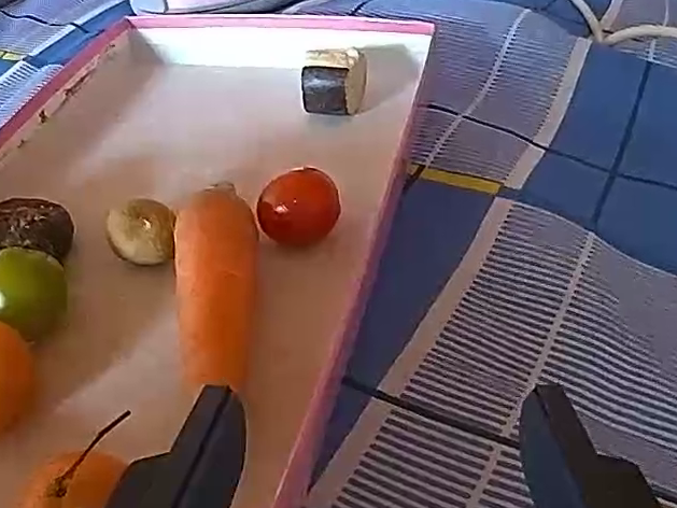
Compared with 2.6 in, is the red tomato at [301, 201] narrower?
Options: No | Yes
Yes
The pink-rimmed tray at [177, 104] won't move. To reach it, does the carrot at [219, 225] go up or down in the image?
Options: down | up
up
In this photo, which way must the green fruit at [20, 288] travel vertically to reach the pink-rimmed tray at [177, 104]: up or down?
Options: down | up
up
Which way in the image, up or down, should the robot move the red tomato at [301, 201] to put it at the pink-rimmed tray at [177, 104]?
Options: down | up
up
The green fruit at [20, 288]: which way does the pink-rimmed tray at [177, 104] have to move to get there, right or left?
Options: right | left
left
